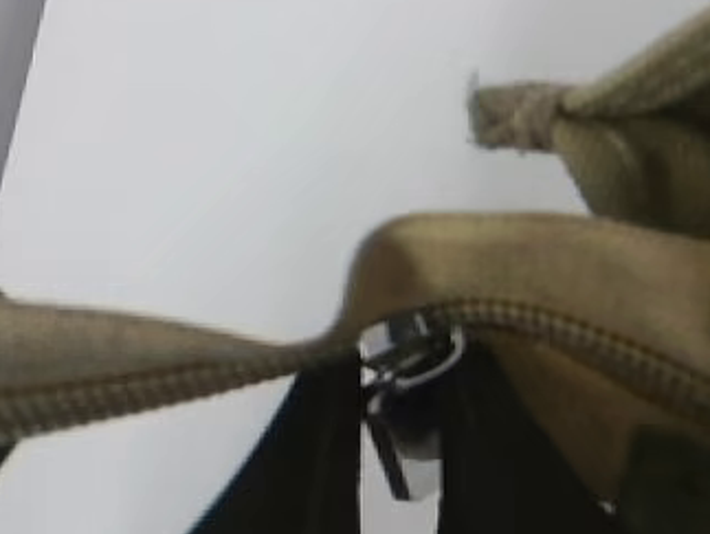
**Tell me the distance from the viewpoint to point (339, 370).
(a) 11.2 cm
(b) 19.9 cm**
a

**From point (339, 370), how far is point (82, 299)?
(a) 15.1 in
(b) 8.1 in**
a

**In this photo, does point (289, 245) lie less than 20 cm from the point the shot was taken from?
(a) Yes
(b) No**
b

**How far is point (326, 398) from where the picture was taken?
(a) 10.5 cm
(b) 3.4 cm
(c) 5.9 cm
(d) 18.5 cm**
a

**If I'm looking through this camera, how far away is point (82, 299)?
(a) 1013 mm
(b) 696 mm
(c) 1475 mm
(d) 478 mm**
d

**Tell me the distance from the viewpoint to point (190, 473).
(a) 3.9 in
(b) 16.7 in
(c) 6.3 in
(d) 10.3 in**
b

